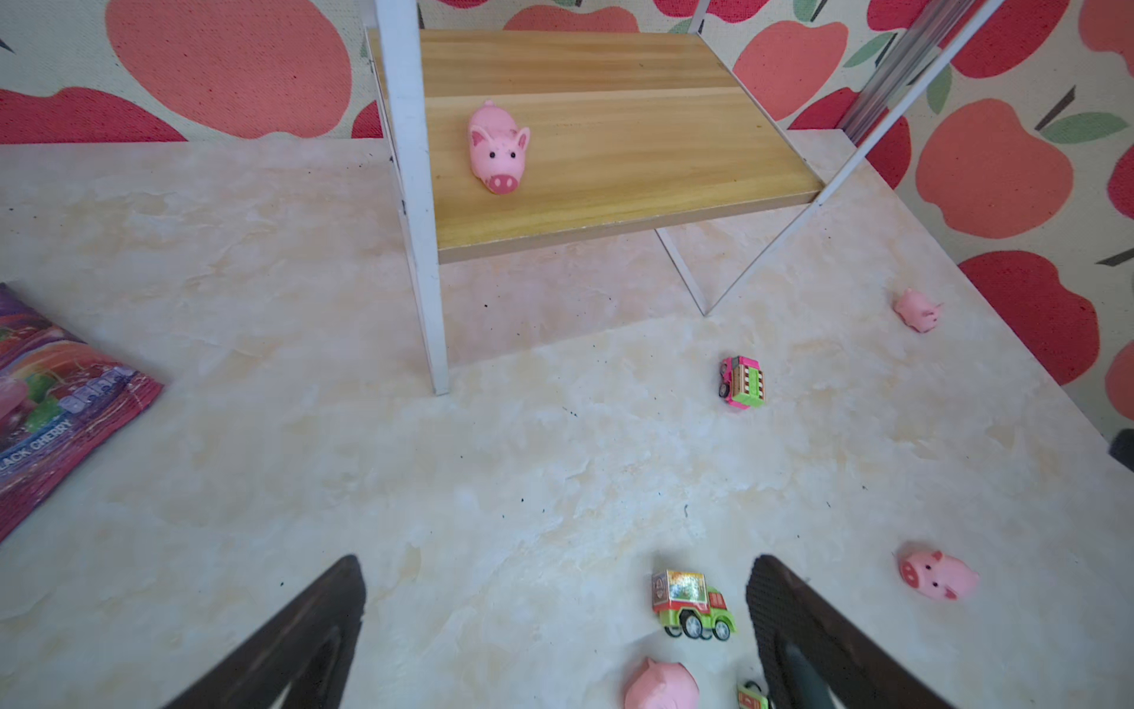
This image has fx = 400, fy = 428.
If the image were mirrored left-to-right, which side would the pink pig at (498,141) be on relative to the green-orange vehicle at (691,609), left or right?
right
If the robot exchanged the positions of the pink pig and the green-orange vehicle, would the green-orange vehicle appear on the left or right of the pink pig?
left
